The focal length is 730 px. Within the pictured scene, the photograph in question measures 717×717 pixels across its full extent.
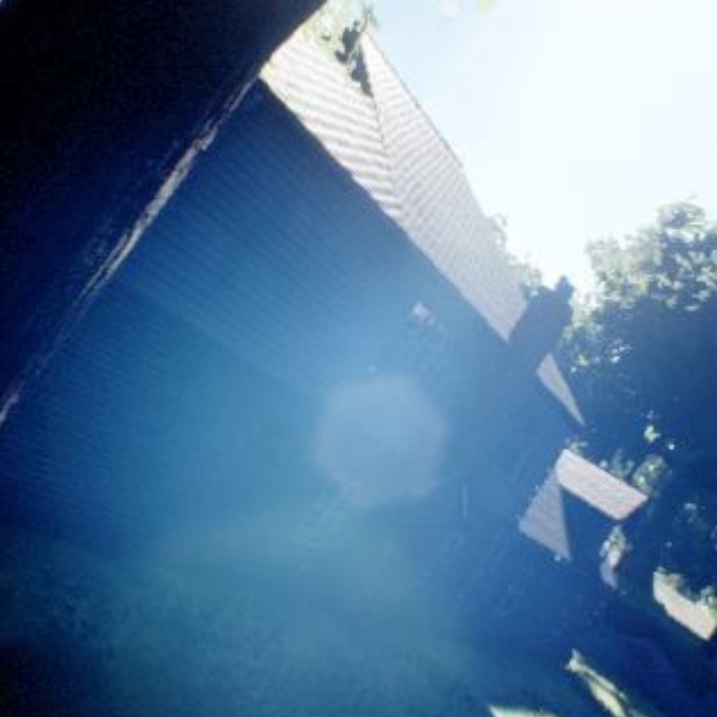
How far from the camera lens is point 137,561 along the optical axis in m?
12.1

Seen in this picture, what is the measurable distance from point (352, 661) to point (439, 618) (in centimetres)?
686

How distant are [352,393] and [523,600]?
41.4ft

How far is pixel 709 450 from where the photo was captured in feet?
186

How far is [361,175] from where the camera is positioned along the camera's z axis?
12.3 m

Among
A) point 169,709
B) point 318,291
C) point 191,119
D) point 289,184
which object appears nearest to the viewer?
point 191,119

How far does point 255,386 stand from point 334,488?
12.7ft

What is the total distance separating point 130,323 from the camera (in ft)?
35.5

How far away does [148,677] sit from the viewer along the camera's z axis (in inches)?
376

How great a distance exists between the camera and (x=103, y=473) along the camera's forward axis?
11.6 meters

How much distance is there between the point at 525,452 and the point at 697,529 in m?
50.8

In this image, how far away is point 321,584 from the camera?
638 inches

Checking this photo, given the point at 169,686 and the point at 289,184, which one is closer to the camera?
the point at 169,686

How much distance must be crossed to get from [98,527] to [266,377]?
3.43m

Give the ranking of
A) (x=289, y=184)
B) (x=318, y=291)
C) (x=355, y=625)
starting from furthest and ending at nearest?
(x=355, y=625), (x=318, y=291), (x=289, y=184)

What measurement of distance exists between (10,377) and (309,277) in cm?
1116

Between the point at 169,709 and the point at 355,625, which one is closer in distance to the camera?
the point at 169,709

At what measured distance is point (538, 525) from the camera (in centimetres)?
2258

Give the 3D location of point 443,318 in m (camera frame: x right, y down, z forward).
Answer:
(1.86, -0.87, 15.26)

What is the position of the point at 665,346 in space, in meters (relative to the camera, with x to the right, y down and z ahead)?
(21.52, -0.91, 48.60)

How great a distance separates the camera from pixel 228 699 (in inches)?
398

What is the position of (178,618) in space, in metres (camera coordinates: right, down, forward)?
(-2.48, 3.63, 10.93)

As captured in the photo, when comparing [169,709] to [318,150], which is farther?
[318,150]
